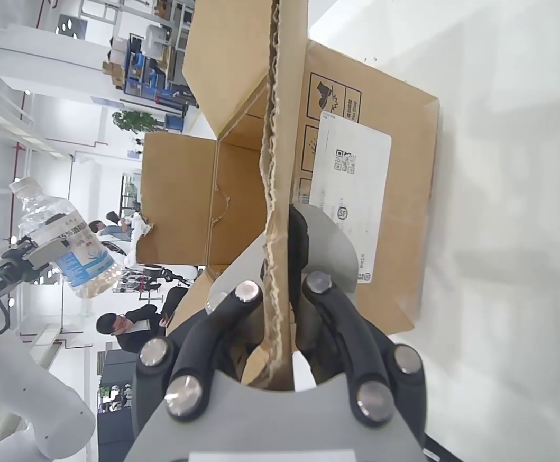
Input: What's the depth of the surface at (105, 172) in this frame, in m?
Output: 6.070 m
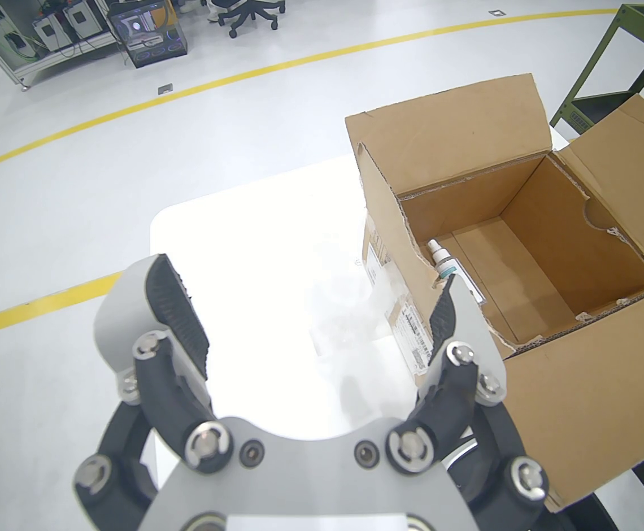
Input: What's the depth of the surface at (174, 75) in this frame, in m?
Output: 2.016 m
